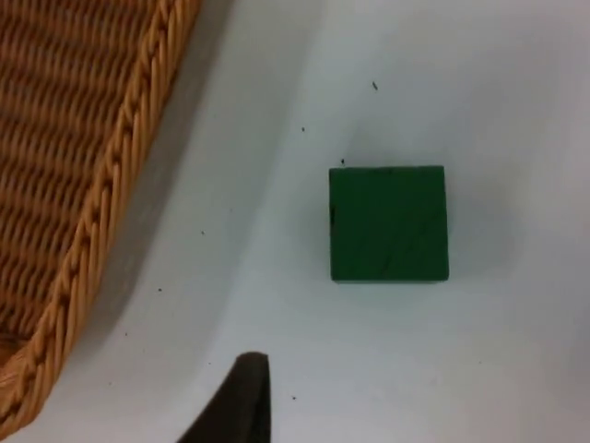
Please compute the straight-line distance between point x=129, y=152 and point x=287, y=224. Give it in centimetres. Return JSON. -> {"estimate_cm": 8.9}
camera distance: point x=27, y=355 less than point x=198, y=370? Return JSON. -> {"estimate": true}
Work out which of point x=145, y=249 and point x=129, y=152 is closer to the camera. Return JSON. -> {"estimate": "point x=129, y=152"}
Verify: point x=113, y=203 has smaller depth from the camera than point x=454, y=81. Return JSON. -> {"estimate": true}
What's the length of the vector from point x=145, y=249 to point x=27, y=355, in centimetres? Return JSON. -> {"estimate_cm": 8.6}
